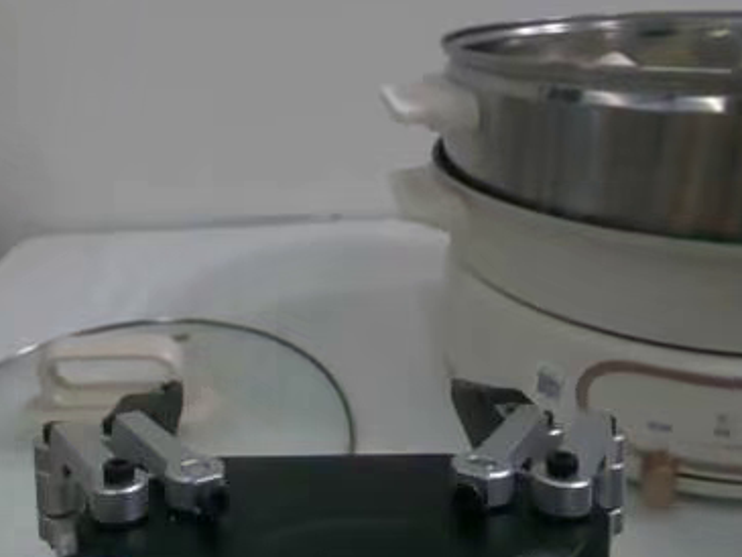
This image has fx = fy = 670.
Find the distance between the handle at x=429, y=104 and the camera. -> Around 36.4 centimeters.
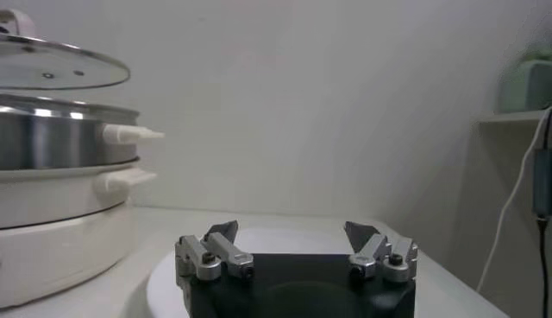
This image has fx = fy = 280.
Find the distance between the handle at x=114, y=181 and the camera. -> Around 34.3 centimeters.
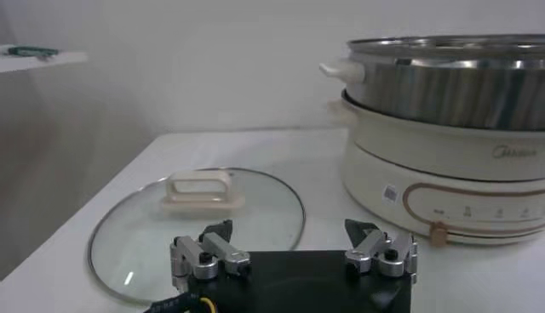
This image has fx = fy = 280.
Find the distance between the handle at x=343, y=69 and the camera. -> Around 34.2 centimeters.
